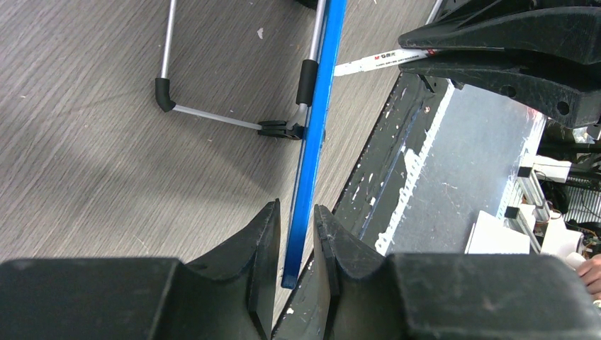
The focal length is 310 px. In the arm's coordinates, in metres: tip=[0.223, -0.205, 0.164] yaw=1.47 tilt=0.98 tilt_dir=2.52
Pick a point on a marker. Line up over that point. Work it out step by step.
Marker: at (375, 58)
Spot straight below the gripper: (194, 183)
Gap right in the image ≈ 0.097 m
Gap up in the image ≈ 0.097 m
Image right, in the arm's axes = (cos(yaw), sin(yaw)) = (cos(1.47), sin(1.47)) = (0.101, 0.995)
Image up, in the arm's axes = (-sin(yaw), cos(yaw)) = (-0.995, 0.101)
Move = gap right * image right + gap up * image up = 0.097 * (0.101, 0.995) + 0.097 * (-0.995, 0.101) = (-0.087, 0.106) m
Goal = tip + move = (0.223, -0.205) + (-0.087, 0.106) = (0.136, -0.099) m
Length of the move = sqrt((-0.087)^2 + 0.106^2) = 0.137 m
Lined up already (within 0.02 m)? 0.137 >= 0.02, so no
